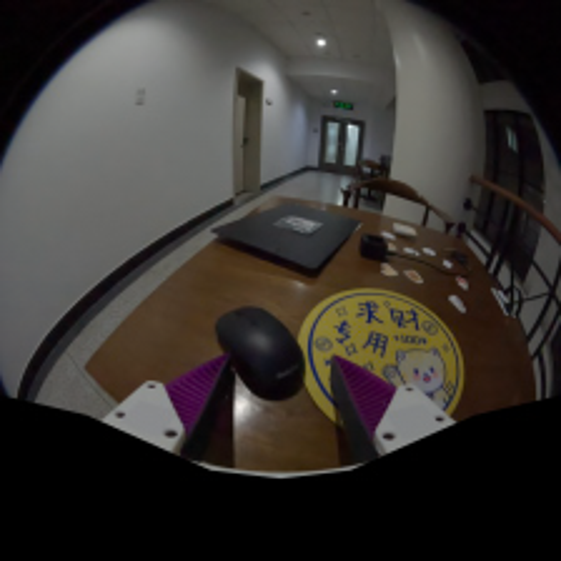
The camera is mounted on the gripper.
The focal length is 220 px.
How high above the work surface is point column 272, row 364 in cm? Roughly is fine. ~4 centimetres
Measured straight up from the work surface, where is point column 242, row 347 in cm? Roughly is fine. ~4 centimetres
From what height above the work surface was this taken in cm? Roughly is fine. ~19 centimetres
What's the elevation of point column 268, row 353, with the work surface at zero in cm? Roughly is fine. ~5 centimetres
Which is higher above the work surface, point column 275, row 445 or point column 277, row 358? Point column 277, row 358
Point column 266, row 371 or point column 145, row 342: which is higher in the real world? Point column 266, row 371
